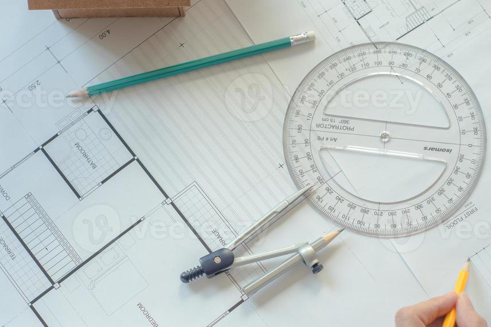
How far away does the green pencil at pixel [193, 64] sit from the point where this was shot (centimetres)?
60 centimeters
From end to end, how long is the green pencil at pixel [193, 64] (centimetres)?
19 centimeters
